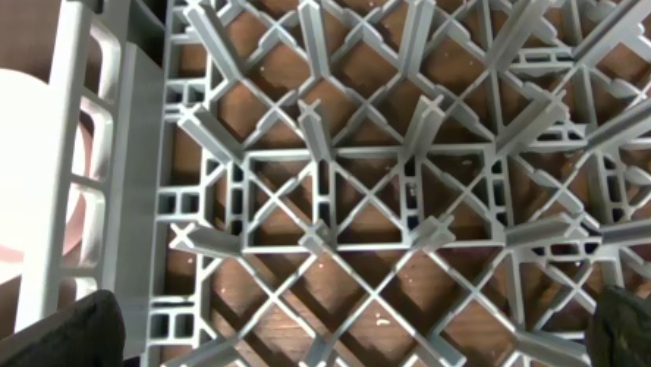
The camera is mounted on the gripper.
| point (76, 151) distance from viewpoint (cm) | 24.3 |
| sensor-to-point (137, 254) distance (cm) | 25.9 |
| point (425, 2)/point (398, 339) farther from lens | point (398, 339) |
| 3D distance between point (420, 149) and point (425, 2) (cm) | 7.6 |
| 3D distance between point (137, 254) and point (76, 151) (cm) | 6.1 |
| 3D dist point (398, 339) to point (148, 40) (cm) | 22.9 |
